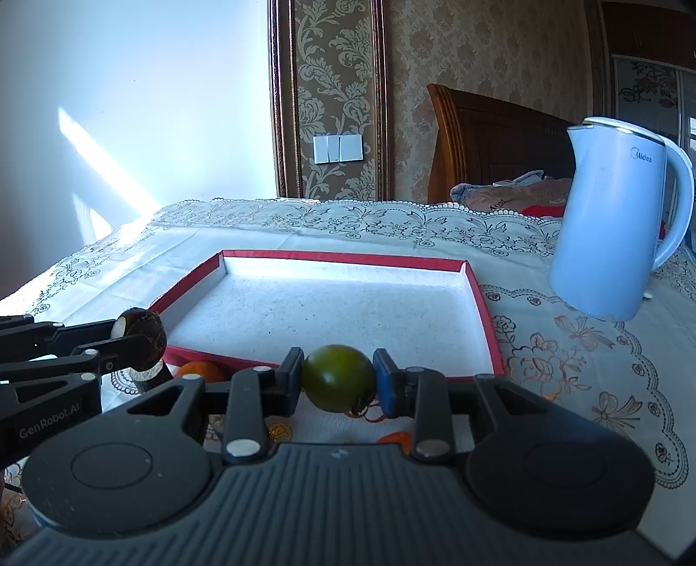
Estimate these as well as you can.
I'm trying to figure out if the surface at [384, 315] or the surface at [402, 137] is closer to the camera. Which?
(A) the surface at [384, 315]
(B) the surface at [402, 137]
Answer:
A
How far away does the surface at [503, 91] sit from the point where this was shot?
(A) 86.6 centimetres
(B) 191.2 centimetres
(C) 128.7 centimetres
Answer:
C
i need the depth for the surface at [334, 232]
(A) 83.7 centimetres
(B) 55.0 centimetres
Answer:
B
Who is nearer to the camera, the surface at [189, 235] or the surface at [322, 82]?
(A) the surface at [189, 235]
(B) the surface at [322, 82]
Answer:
A
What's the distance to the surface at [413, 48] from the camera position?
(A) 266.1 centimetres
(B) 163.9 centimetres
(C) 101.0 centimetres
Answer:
C
